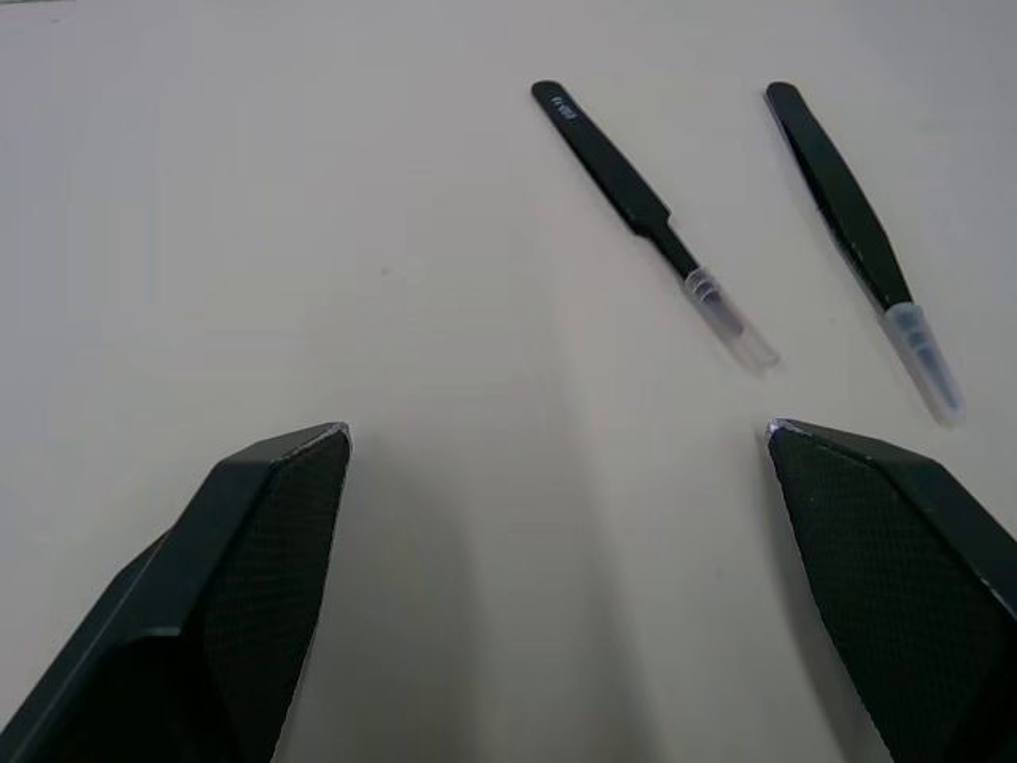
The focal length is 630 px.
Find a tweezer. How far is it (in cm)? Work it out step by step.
Location: (849, 215)
Edges: (849, 261), (888, 240)
Span in the image = √((888 − 849)² + (261 − 240)²) = 44 px
Physical span ≈ 1.0 cm
Distance = focal length × physical span ÷ span in the image = 630 × 1.0 ÷ 44 = 14.3 cm
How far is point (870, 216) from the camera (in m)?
0.140
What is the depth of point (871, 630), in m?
0.074
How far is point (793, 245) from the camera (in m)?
0.142
